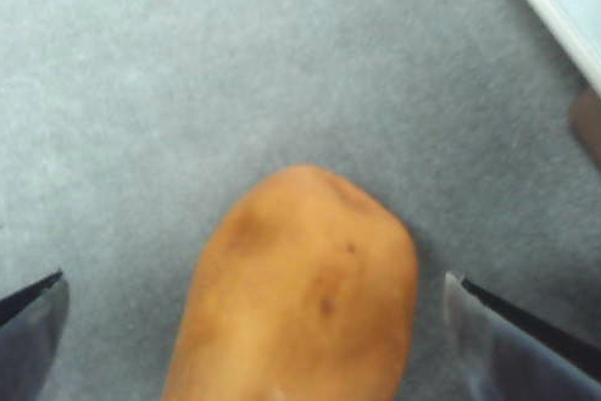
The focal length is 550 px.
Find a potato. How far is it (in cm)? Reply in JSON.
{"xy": [294, 340], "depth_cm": 12.2}
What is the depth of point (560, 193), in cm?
17.6
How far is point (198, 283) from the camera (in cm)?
13.7
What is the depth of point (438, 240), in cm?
17.7
